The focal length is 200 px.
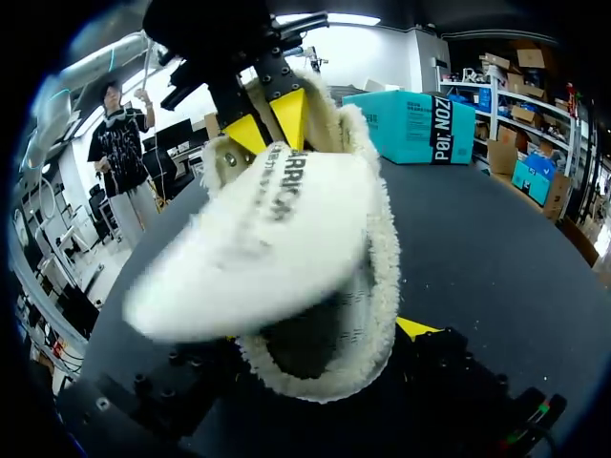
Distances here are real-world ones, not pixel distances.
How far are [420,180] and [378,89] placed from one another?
317.5 cm

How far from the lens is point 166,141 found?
6.554ft

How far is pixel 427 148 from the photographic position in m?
0.316

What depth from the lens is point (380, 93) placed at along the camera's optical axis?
0.959 feet

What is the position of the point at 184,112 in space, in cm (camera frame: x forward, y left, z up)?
(202.8, 202.4, 199.1)

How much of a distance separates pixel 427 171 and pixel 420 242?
0.732 feet

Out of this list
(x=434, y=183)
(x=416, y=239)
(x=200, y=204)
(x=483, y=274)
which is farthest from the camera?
(x=200, y=204)

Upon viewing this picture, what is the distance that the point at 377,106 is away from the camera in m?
0.325

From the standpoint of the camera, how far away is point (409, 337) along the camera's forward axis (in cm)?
7.6

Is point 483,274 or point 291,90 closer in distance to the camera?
point 291,90

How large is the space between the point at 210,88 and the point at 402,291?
0.618ft

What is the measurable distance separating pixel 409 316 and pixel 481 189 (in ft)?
0.972

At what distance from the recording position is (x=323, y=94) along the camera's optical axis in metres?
0.089

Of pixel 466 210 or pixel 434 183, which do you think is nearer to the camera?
pixel 466 210

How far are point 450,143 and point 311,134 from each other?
374 millimetres

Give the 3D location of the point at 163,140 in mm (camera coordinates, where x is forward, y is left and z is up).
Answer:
(1953, 2232, 1485)

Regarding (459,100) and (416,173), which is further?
(459,100)

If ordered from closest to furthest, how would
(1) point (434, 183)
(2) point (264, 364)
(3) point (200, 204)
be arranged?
1. (2) point (264, 364)
2. (1) point (434, 183)
3. (3) point (200, 204)

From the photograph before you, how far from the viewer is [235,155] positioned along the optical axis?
0.323 feet

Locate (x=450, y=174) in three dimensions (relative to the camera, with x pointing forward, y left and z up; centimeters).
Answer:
(30.1, -24.6, 13.0)

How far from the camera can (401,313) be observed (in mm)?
113

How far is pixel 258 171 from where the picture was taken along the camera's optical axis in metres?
0.077

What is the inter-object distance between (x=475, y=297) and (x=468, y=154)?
0.400 metres
